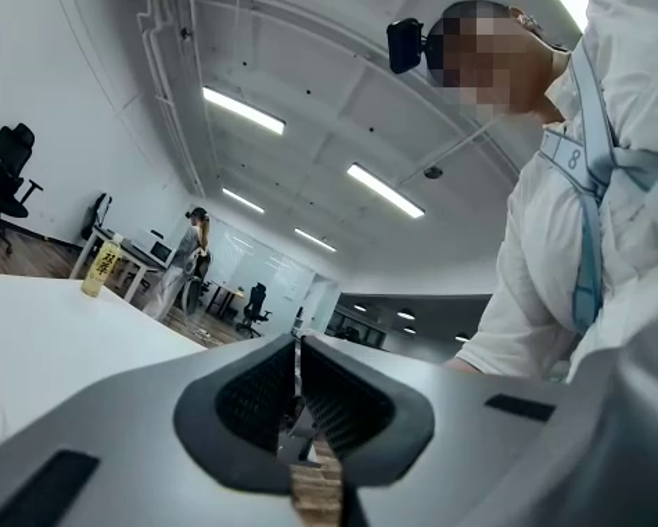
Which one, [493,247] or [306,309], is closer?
[493,247]

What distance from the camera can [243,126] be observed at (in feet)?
10.633

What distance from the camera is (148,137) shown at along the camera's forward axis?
2412 mm

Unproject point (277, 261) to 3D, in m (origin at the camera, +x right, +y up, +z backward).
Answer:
(-1.284, 0.041, -5.151)

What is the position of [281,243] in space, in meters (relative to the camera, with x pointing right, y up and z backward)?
(-1.206, 0.510, -5.251)

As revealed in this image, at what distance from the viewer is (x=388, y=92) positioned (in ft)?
6.344

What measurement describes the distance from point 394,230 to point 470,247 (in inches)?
80.18

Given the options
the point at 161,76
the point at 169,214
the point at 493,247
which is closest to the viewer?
the point at 161,76

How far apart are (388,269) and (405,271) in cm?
57.5

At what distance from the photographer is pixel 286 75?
6.771ft

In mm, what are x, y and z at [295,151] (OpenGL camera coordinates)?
(-590, 2096, -3546)

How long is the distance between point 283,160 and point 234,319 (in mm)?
3884

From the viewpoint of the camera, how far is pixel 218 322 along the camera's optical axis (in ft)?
13.523

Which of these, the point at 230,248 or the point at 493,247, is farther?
the point at 230,248

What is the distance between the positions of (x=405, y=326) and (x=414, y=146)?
478.7cm

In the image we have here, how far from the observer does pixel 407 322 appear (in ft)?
19.191

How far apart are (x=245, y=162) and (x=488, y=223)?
16.917ft

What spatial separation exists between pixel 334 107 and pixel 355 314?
468.5 cm

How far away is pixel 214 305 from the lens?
4.584 metres

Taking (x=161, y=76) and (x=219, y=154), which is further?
(x=219, y=154)

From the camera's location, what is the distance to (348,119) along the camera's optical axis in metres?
2.530

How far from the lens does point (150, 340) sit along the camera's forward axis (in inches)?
18.37

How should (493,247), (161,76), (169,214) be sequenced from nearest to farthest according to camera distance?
1. (161,76)
2. (493,247)
3. (169,214)
